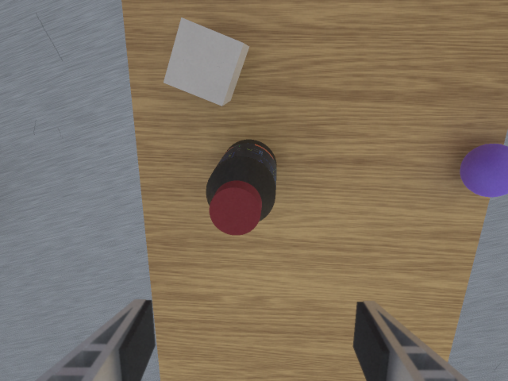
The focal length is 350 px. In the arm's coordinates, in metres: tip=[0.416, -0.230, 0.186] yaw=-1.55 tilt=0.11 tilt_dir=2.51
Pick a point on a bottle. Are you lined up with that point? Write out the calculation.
Bottle: pixel (242, 187)
Spot straight below the gripper: (268, 185)
Offset right in the image ≈ -0.014 m
Offset up in the image ≈ 0.006 m
Image right, in the arm's axes = (cos(yaw), sin(yaw)) = (cos(-1.55), sin(-1.55)) = (0.021, -1.000)
Image up, in the arm's axes = (-sin(yaw), cos(yaw)) = (1.000, 0.021)
Move = offset right × image right + offset up × image up = -0.014 × (0.021, -1.000) + 0.006 × (1.000, 0.021) = (0.006, 0.014) m
New position = tip + move = (0.416, -0.230) + (0.006, 0.014) = (0.422, -0.216) m
Distance to move = √(0.006² + 0.014²) = 0.015 m
Lined up (within 0.02 m)? 0.015 < 0.02, so yes
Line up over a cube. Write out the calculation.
Cube: pixel (205, 63)
Spot straight below the gripper: (268, 185)
Offset right in the image ≈ -0.043 m
Offset up in the image ≈ 0.073 m
Image right, in the arm's axes = (cos(yaw), sin(yaw)) = (cos(-1.55), sin(-1.55)) = (0.021, -1.000)
Image up, in the arm's axes = (-sin(yaw), cos(yaw)) = (1.000, 0.021)
Move = offset right × image right + offset up × image up = -0.043 × (0.021, -1.000) + 0.073 × (1.000, 0.021) = (0.072, 0.045) m
New position = tip + move = (0.416, -0.230) + (0.072, 0.045) = (0.488, -0.185) m
Distance to move = √(0.072² + 0.045²) = 0.085 m
Lined up before the move (within 0.02 m)? 0.085 ≥ 0.02, so no
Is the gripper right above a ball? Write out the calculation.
Ball: pixel (486, 170)
Spot straight below the gripper: (268, 185)
Offset right in the image ≈ 0.152 m
Offset up in the image ≈ 0.003 m
Image right, in the arm's axes = (cos(yaw), sin(yaw)) = (cos(-1.55), sin(-1.55)) = (0.021, -1.000)
Image up, in the arm's axes = (-sin(yaw), cos(yaw)) = (1.000, 0.021)
Move = offset right × image right + offset up × image up = 0.152 × (0.021, -1.000) + 0.003 × (1.000, 0.021) = (0.006, -0.152) m
New position = tip + move = (0.416, -0.230) + (0.006, -0.152) = (0.422, -0.382) m
Distance to move = √(0.006² + (-0.152)²) = 0.152 m
Lined up (within 0.02 m)? 0.152 ≥ 0.02, so no
